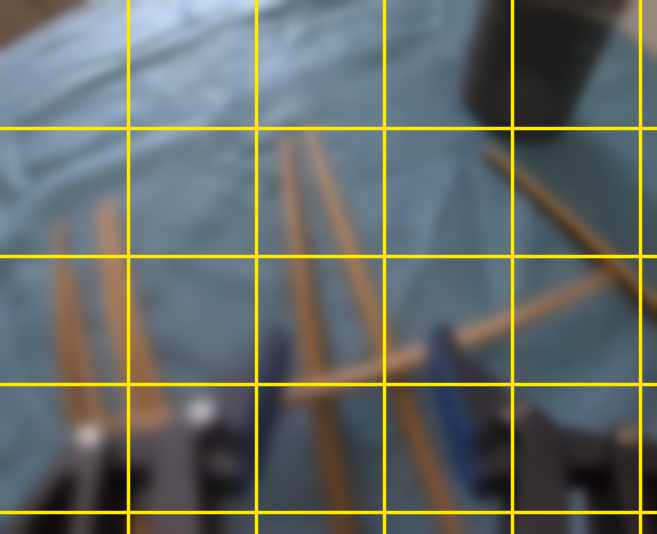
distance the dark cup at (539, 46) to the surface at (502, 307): 12.4 cm
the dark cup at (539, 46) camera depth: 14.4 cm
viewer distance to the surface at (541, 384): 14.1 cm
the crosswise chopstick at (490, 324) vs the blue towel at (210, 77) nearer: the crosswise chopstick
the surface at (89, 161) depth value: 20.9 cm
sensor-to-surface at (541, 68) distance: 15.4 cm
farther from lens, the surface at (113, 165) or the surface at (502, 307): the surface at (113, 165)
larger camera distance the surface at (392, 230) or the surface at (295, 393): the surface at (392, 230)
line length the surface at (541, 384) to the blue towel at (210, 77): 26.3 cm
